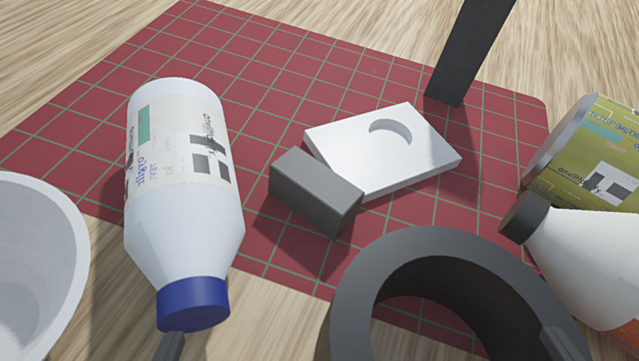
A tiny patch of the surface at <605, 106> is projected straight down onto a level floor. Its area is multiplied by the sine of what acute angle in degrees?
85

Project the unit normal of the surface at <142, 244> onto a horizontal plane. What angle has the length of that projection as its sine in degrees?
55

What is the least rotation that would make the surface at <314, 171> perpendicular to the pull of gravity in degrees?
0

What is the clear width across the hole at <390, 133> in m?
0.03

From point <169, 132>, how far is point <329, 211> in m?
0.09

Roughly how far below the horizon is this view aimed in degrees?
50

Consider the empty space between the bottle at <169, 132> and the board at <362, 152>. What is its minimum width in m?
0.06

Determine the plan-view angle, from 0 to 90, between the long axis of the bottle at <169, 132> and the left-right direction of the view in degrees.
74

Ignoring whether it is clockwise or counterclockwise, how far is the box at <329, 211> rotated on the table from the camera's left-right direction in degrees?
38

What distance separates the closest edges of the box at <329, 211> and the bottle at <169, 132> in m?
0.02

